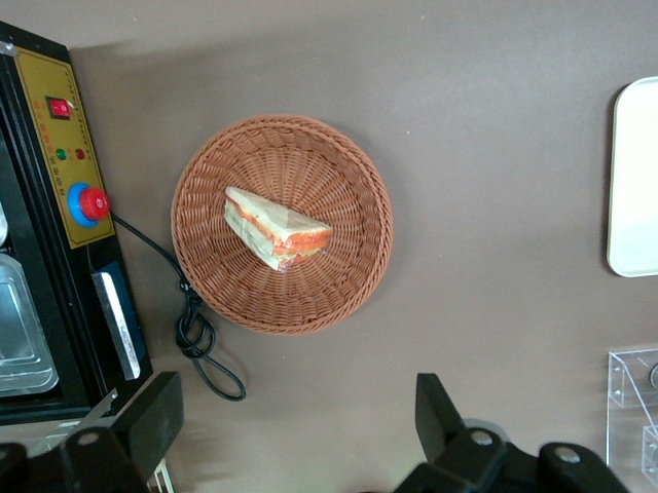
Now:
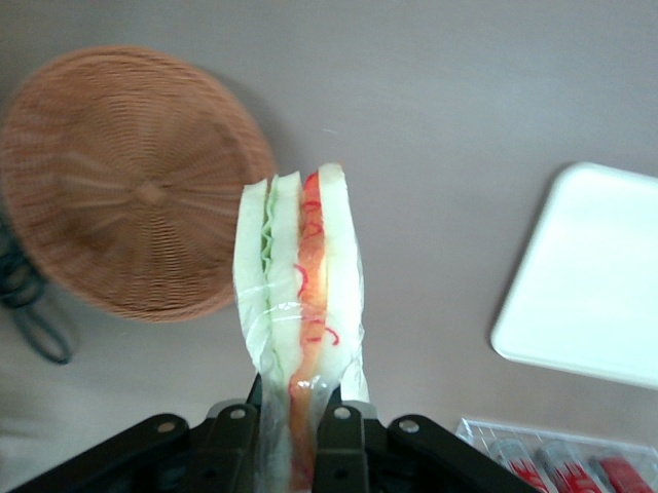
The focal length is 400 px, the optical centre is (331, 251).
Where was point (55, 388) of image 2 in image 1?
[237, 425]
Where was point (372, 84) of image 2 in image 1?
[432, 83]
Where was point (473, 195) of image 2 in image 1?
[545, 142]
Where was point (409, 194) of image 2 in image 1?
[490, 159]
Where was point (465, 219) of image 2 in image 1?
[545, 164]
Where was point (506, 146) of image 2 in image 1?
[559, 91]
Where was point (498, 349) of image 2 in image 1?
[619, 272]
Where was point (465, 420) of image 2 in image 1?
[613, 353]
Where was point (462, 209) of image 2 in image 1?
[539, 156]
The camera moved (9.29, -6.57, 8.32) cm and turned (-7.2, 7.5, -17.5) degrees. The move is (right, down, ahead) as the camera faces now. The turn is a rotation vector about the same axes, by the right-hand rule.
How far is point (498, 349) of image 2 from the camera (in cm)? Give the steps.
Same point in image 1: (619, 272)
Lens distortion: small
Without the rotation = (619, 272) rotated by (7.2, -7.5, 17.5) degrees = (534, 293)
Shift in y = 293 - 349 = -56 px
Pixels from centre = 293 - 251 = 42 px
Depth = (focal length · move down - pixels from centre · move ahead) / shift = (400 · (-6.57) - 42 · 8.32) / (-56) = (-2628 - 349.44) / (-56) = -2977.44 / (-56) = 53.2 cm
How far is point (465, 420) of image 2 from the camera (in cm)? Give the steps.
Same point in image 1: (613, 353)
Lens distortion: small
Without the rotation = (613, 353) rotated by (7.2, -7.5, 17.5) degrees = (503, 360)
Shift in y = 360 - 420 = -60 px
Pixels from centre = 360 - 251 = 109 px
Depth = (focal length · move down - pixels from centre · move ahead) / shift = (400 · (-6.57) - 109 · 8.32) / (-60) = (-2628 - 906.88) / (-60) = -3534.88 / (-60) = 58.9 cm
